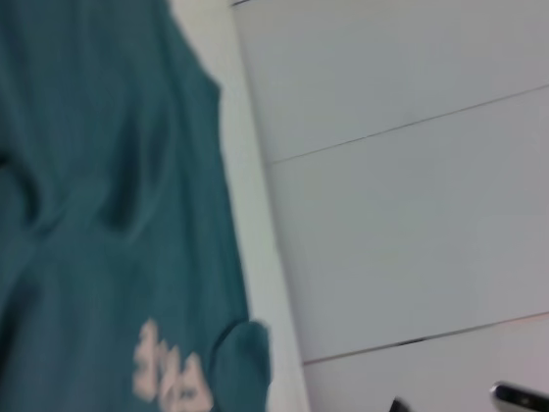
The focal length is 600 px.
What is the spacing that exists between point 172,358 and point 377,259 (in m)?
0.646

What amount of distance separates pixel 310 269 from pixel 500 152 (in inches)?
15.25

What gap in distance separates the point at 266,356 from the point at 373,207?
0.511 metres

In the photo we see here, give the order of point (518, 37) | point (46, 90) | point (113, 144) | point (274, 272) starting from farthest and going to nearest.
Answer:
point (518, 37)
point (274, 272)
point (113, 144)
point (46, 90)

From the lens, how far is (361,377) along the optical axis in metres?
0.964

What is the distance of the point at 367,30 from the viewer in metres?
1.204

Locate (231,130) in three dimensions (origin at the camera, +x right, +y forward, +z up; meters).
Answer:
(-0.065, 0.908, 0.114)

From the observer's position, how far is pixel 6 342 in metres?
0.243

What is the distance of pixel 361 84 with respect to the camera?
1.163 metres

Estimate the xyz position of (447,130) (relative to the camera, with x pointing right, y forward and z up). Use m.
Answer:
(0.311, 1.089, 0.135)

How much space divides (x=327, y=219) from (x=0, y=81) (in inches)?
32.34

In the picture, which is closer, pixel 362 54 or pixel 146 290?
pixel 146 290

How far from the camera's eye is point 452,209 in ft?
3.388

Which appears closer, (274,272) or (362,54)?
(274,272)

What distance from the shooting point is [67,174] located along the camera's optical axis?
1.014 ft

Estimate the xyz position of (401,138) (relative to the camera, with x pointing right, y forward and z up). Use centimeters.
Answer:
(23.2, 110.2, 12.3)

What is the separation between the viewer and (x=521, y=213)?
39.63 inches

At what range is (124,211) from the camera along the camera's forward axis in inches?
15.42

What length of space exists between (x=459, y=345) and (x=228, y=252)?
1.588 ft

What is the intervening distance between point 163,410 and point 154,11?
0.422 m

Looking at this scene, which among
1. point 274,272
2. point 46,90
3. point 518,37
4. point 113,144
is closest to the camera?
point 46,90

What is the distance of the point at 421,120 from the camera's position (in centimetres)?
110.8
